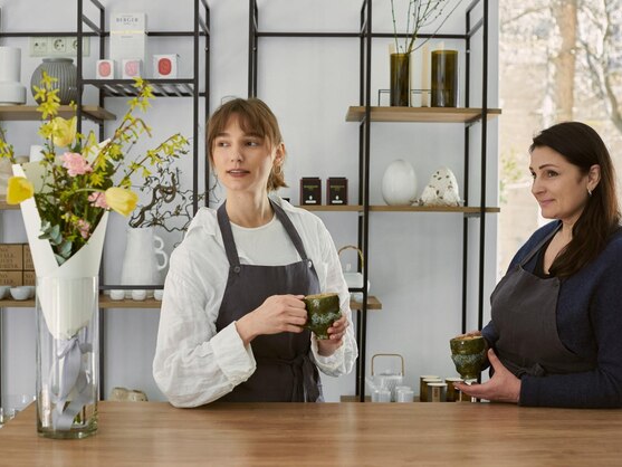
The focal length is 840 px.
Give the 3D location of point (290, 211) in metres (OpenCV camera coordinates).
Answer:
(-0.05, -0.06, 2.28)

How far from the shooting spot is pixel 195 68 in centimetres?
357

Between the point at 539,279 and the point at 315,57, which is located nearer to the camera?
the point at 539,279

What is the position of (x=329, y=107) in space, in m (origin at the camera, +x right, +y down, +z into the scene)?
(0.09, -0.60, 4.01)

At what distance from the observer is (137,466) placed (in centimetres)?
151

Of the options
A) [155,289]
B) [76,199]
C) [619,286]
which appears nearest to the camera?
[76,199]

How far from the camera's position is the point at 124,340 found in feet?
13.2

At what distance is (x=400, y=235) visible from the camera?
13.3 feet

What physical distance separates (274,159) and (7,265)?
2.03 meters

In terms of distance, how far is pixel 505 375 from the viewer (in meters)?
1.98

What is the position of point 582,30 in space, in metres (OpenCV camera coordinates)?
(1.50, -1.12, 4.67)

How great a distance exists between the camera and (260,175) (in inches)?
83.8

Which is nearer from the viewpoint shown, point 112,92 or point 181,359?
point 181,359

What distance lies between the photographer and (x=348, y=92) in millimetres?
4011

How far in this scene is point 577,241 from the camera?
2053mm

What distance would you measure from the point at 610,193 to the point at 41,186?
1.35 meters

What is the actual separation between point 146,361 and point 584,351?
2.52 meters

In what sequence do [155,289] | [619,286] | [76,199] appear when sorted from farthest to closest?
1. [155,289]
2. [619,286]
3. [76,199]

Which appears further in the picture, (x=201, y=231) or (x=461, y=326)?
(x=461, y=326)

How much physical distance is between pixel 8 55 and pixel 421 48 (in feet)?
6.15

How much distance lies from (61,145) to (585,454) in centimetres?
117

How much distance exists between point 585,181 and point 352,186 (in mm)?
1956

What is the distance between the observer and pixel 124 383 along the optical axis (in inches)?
159
